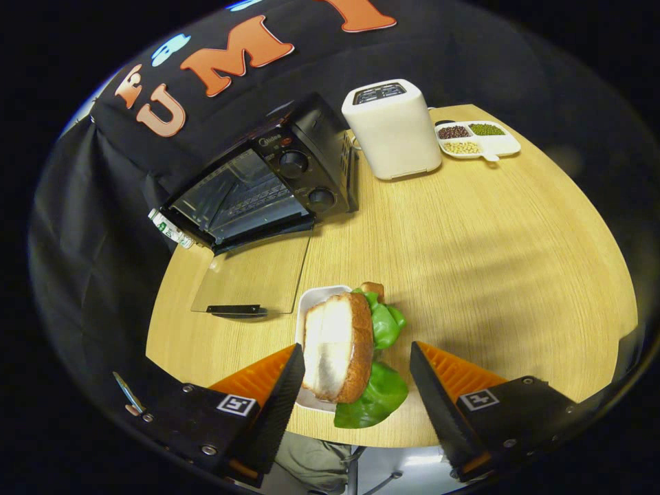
Pixel (280,341) is how far from the camera? Round it. around 29 centimetres
What's the range from the camera to the table at (489,262)? Round it. around 21 centimetres
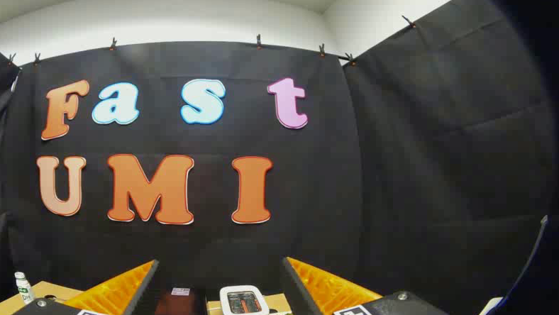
Pixel (184,241) is how far from the camera? Round it. around 76 centimetres
What's the range from the camera to the white pop-up toaster at (242,314)? Round it. around 44 centimetres
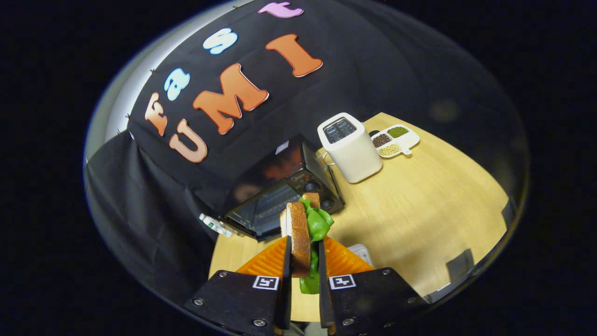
The wooden table at (419,215) is how far from the camera? Round it. around 24 centimetres
What's the range from the camera to the white two-slot toaster at (350,147)? Round it. around 34 centimetres
